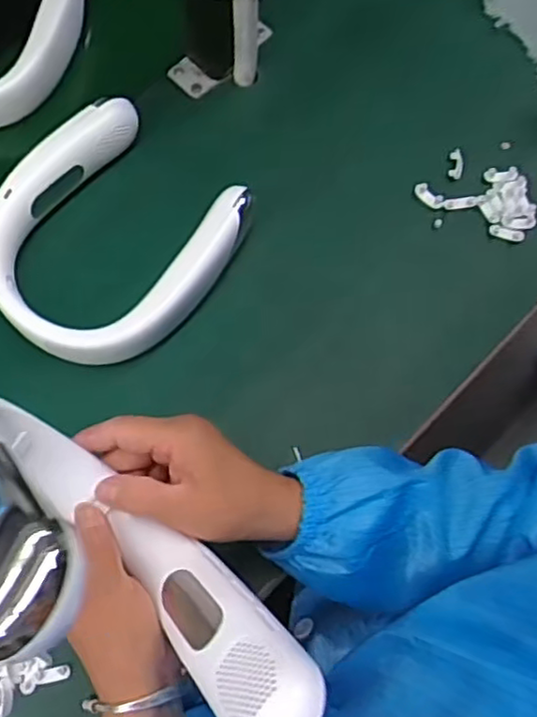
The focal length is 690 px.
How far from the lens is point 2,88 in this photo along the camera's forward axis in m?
0.639

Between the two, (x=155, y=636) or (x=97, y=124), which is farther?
(x=97, y=124)

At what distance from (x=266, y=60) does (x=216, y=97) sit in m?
0.058

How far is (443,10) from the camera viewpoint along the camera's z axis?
0.702 m

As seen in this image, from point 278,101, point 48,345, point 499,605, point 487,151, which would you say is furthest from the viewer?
point 278,101

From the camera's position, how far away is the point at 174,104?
677 mm

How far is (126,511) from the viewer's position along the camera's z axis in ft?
1.316

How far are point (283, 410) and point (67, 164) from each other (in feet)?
0.915

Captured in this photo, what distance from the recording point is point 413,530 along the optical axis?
422 mm

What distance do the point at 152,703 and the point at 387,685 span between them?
0.129m

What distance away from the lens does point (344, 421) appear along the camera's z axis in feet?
1.878

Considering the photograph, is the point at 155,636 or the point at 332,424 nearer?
the point at 155,636

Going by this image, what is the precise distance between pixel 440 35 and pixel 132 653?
2.023 ft

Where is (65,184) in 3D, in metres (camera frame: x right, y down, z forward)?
(-0.178, -0.151, 0.611)

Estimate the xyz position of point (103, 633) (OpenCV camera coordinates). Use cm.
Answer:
(-9.0, 15.0, 36.0)

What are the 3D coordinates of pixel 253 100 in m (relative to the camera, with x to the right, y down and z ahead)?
(-0.016, -0.247, 0.697)

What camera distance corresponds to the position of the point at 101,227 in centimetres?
61.0

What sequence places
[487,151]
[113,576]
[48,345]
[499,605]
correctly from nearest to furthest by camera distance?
1. [499,605]
2. [113,576]
3. [48,345]
4. [487,151]

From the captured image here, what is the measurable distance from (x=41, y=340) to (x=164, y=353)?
0.330 ft

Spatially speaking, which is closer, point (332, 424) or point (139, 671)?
point (139, 671)

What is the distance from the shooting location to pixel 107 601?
0.364 meters

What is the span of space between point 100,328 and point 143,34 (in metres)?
0.288

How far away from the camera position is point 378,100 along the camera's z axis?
2.287 feet
